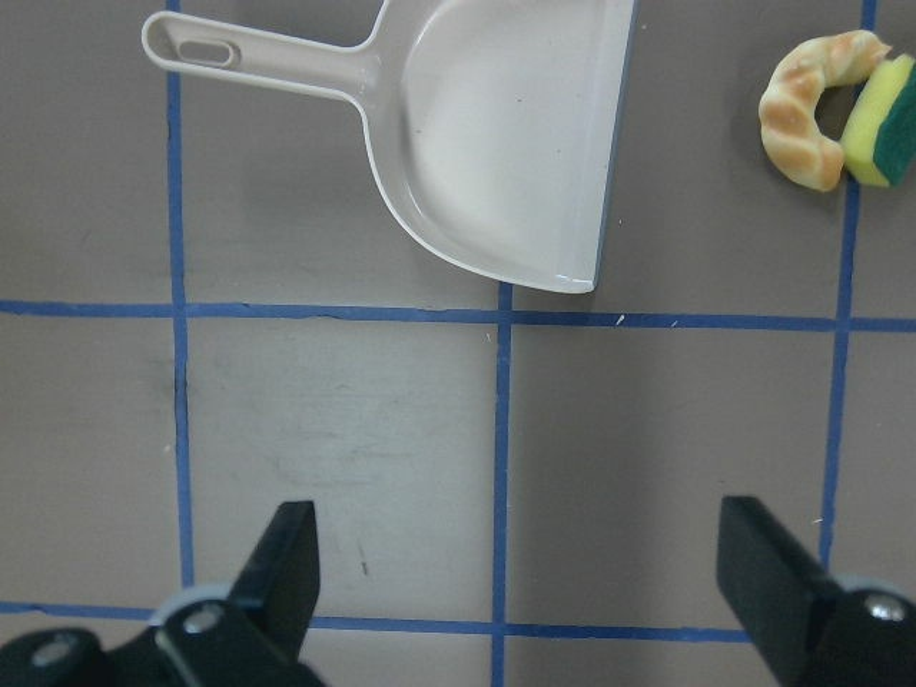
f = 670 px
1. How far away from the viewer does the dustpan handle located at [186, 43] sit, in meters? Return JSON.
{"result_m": 0.408}
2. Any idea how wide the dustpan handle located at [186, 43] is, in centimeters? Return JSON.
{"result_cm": 3.2}
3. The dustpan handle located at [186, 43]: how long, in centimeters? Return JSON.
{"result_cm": 13.0}
